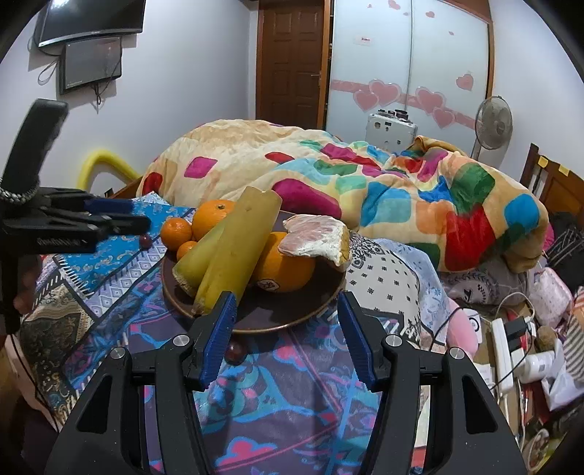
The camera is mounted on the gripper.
(1) Is pixel <265, 115> farther from the camera than pixel <313, 60>? True or false?
Solution: true
(2) Pixel <128, 335> closer than pixel <360, 146>? True or false?
Solution: true
(3) Estimate depth: pixel <223, 368>. Roughly is fine.
Solution: Pixel <223, 368> sits about 152 mm away.
